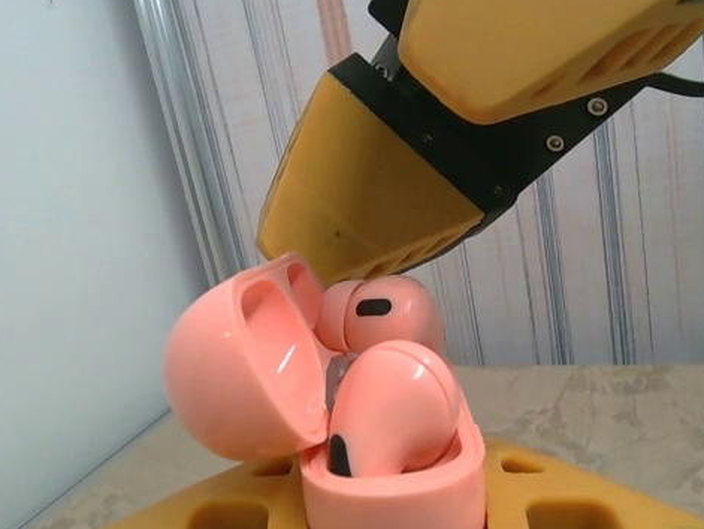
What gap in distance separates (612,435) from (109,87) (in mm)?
751

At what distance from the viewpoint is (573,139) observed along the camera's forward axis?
15.0 centimetres

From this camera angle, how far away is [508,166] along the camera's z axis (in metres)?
0.163

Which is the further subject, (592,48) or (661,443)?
(661,443)

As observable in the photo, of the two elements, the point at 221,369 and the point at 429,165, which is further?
the point at 429,165

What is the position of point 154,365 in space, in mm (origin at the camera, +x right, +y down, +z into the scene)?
(-282, 144, 859)

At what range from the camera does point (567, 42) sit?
0.241ft

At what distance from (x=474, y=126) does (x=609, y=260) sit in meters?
0.576

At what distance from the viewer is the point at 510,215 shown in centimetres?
70.1

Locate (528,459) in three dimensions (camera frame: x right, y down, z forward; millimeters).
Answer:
(24, 26, 77)

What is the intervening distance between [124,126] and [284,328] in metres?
0.833

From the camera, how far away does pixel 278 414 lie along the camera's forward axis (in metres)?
0.061

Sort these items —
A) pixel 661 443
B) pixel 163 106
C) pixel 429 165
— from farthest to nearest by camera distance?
pixel 163 106 → pixel 661 443 → pixel 429 165

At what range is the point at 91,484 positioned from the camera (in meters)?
0.636

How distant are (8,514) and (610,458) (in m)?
0.632

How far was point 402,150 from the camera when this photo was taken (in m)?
0.153

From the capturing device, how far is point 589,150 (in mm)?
640

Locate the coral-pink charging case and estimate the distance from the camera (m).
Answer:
(395, 519), 0.058 m
